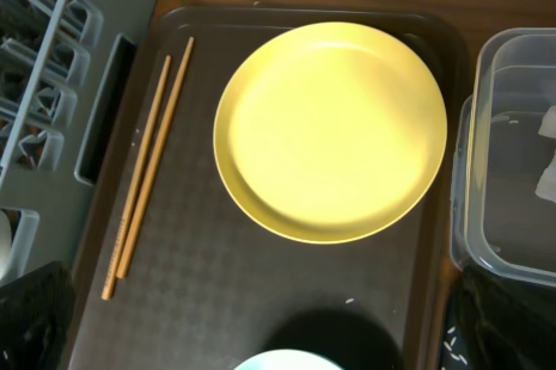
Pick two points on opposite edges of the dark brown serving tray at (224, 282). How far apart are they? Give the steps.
Physical size ≈ 30.7 cm
Opposite edges: (98, 186), (447, 200)
Apparent size = √((447 - 98)² + (200 - 186)²) = 349 px
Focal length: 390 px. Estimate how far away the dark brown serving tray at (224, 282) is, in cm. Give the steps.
Distance from the camera = focal length × physical size / apparent size = 390 × 30.7 / 349 = 34.3 cm
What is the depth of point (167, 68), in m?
0.389
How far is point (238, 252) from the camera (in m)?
0.326
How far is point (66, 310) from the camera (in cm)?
9.3
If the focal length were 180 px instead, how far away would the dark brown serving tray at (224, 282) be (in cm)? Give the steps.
Distance from the camera = focal length × physical size / apparent size = 180 × 30.7 / 349 = 15.8 cm
